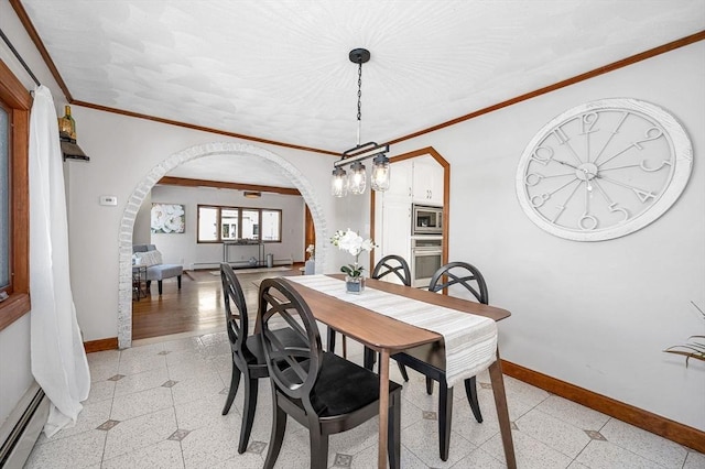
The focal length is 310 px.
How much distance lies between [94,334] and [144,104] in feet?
7.44

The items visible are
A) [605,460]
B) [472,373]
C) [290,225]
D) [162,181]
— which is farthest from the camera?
[290,225]

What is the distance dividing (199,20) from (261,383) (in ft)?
8.32

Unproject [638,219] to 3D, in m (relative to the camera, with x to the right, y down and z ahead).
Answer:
(1.85, -0.10, 1.99)

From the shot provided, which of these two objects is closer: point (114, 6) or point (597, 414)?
point (114, 6)

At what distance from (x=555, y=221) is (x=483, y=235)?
630mm

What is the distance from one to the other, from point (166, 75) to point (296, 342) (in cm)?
222

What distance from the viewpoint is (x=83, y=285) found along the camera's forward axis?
2.94 m

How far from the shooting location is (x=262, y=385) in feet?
8.07

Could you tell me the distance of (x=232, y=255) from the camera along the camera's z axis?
9289 mm

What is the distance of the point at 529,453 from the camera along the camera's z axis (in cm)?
171

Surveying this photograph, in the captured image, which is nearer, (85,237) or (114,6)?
(114,6)

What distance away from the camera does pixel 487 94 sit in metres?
2.57

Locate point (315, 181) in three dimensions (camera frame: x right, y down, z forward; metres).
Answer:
(-0.52, -0.75, 4.34)

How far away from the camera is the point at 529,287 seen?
255cm

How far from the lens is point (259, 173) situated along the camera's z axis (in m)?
6.44

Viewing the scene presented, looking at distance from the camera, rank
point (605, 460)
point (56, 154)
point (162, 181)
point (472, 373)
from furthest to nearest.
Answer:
point (162, 181) > point (56, 154) > point (605, 460) > point (472, 373)

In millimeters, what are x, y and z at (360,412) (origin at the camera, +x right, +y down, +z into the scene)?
(35, 761, 1315)

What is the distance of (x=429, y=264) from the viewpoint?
521 centimetres

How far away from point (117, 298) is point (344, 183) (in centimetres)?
261

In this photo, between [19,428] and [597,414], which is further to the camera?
[597,414]

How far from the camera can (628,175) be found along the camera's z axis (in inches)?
80.4

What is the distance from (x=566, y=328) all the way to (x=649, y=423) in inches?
26.2
